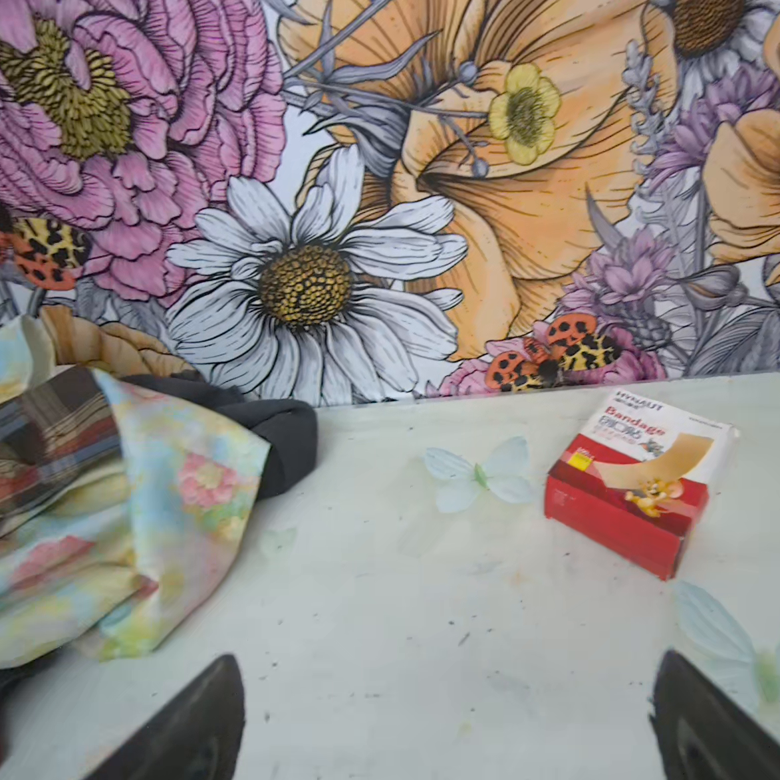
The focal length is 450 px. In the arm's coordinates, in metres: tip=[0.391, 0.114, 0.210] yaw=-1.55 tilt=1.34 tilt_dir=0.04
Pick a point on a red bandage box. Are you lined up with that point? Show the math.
Red bandage box: pixel (636, 472)
Spot straight below the gripper: below the image
Gap right in the image ~ 0.132 m
Gap up in the image ~ 0.200 m
Image right, in the arm's axes = (cos(yaw), sin(yaw)) = (cos(-1.55), sin(-1.55)) = (0.021, -1.000)
Image up, in the arm's axes = (-sin(yaw), cos(yaw)) = (1.000, 0.021)
Move = gap right * image right + gap up * image up = 0.132 * (0.021, -1.000) + 0.200 * (1.000, 0.021) = (0.203, -0.128) m
Target = tip + move = (0.391, 0.114) + (0.203, -0.128) = (0.594, -0.014) m
Distance to move = sqrt(0.203**2 + (-0.128)**2) = 0.240 m
Lined up (within 0.02 m)? 0.240 >= 0.02, so no
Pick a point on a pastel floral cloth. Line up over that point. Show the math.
Pastel floral cloth: pixel (112, 558)
Spot straight below the gripper: below the image
Gap right in the image ~ -0.264 m
Gap up in the image ~ 0.156 m
Image right, in the arm's axes = (cos(yaw), sin(yaw)) = (cos(-1.55), sin(-1.55)) = (0.021, -1.000)
Image up, in the arm's axes = (-sin(yaw), cos(yaw)) = (1.000, 0.021)
Move = gap right * image right + gap up * image up = -0.264 * (0.021, -1.000) + 0.156 * (1.000, 0.021) = (0.150, 0.267) m
Target = tip + move = (0.391, 0.114) + (0.150, 0.267) = (0.541, 0.381) m
Distance to move = sqrt(0.150**2 + 0.267**2) = 0.306 m
Lined up before the move (within 0.02 m)? 0.306 >= 0.02, so no
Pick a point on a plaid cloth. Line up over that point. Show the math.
Plaid cloth: pixel (15, 450)
Spot straight below the gripper: below the image
Gap right in the image ~ -0.354 m
Gap up in the image ~ 0.223 m
Image right, in the arm's axes = (cos(yaw), sin(yaw)) = (cos(-1.55), sin(-1.55)) = (0.021, -1.000)
Image up, in the arm's axes = (-sin(yaw), cos(yaw)) = (1.000, 0.021)
Move = gap right * image right + gap up * image up = -0.354 * (0.021, -1.000) + 0.223 * (1.000, 0.021) = (0.216, 0.359) m
Target = tip + move = (0.391, 0.114) + (0.216, 0.359) = (0.607, 0.473) m
Distance to move = sqrt(0.216**2 + 0.359**2) = 0.419 m
Lined up before the move (within 0.02 m)? 0.419 >= 0.02, so no
